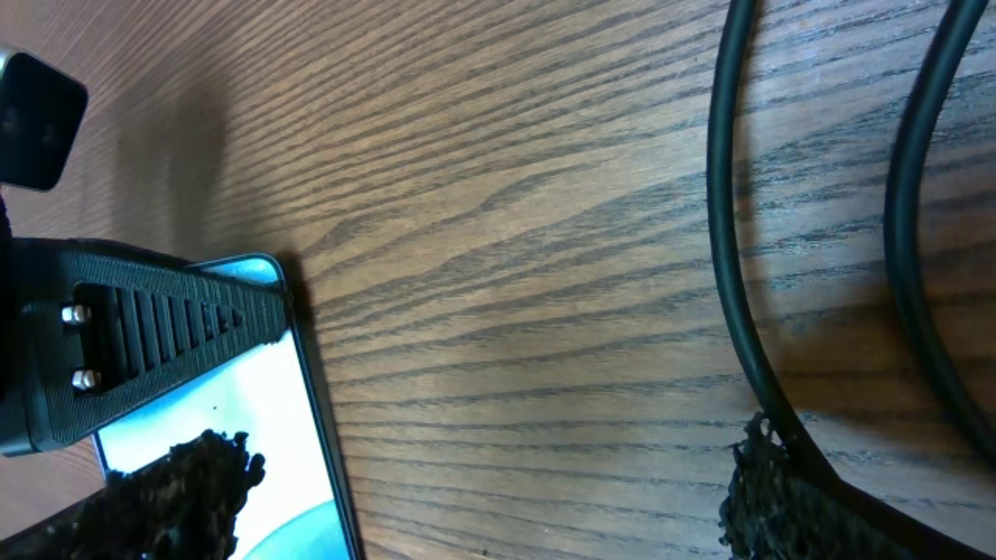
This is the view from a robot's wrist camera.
Distance, please: fingertips to the phone at (x=254, y=397).
(a) 15.7 centimetres (b) 7.5 centimetres
-> (a) 15.7 centimetres
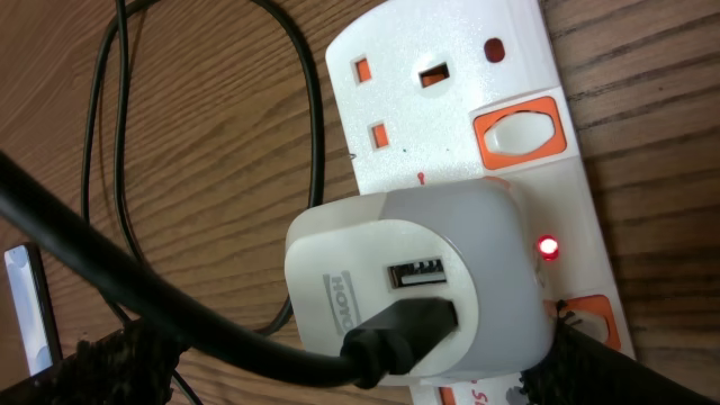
Distance, please: fingertips to the white adapter at (x=386, y=248).
(a) 1.3 centimetres (b) 2.8 centimetres (c) 6.0 centimetres
-> (b) 2.8 centimetres
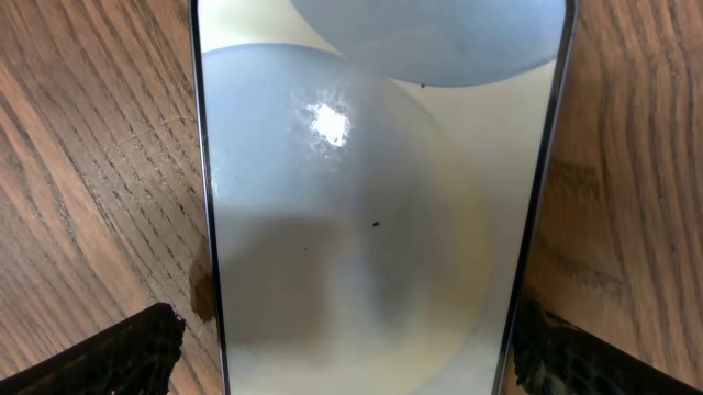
Distance, please: fingertips to the phone at (x=379, y=102).
(a) 5.8 centimetres (b) 11.6 centimetres
-> (a) 5.8 centimetres
